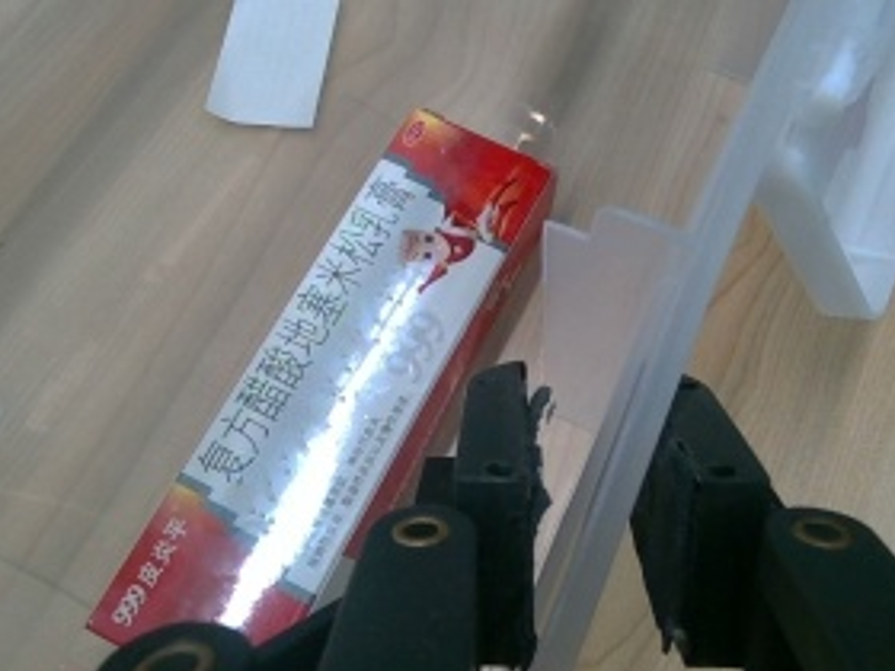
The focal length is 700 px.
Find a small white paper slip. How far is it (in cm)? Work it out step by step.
Position in the image: (279, 39)
Edge pixels: (222, 48), (325, 70)
Size in pixels = √((325 - 222)² + (70 - 48)²) = 105 px
True size ≈ 3.4 cm
Distance from the camera = focal length · true size / size in pixels = 700 · 3.4 / 105 = 22.7 cm
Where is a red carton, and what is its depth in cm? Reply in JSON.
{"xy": [311, 448], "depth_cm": 15.6}
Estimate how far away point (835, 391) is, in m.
0.184
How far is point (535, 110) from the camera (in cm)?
21.1
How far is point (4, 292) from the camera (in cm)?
19.3
